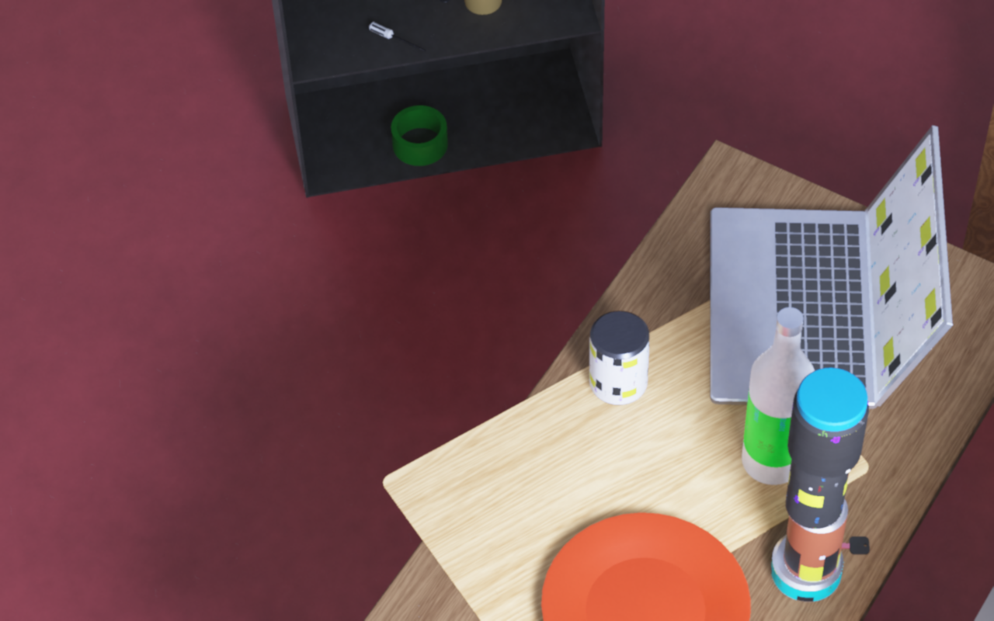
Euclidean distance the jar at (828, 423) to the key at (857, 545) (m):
0.4
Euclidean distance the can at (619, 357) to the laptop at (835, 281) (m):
0.4
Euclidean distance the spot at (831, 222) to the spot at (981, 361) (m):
0.3
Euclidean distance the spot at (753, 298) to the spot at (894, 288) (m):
0.2
